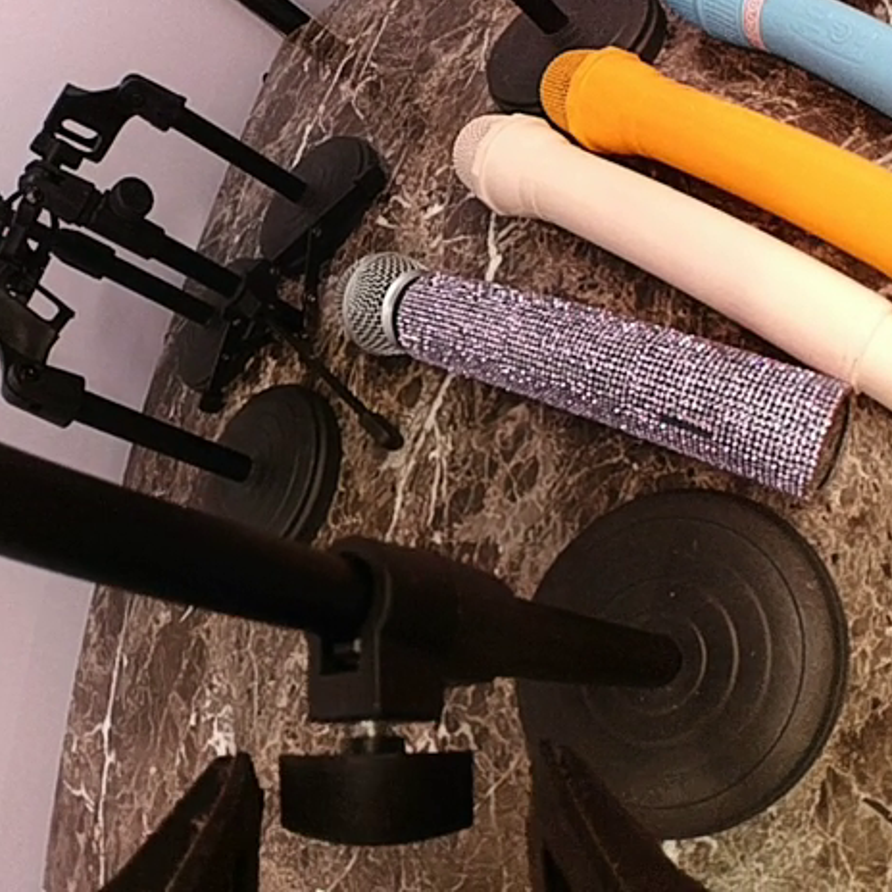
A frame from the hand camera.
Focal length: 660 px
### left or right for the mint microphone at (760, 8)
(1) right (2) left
1

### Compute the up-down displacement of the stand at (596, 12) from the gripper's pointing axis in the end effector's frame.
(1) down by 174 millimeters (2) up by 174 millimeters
2

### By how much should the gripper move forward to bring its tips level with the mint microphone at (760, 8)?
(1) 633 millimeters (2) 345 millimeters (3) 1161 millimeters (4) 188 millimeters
4

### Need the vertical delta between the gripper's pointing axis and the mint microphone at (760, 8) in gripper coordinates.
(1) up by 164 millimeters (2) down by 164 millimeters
1

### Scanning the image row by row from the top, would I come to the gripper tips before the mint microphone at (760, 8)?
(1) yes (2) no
2

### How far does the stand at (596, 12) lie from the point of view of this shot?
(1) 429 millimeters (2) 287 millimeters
2

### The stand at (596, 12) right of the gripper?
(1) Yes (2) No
1

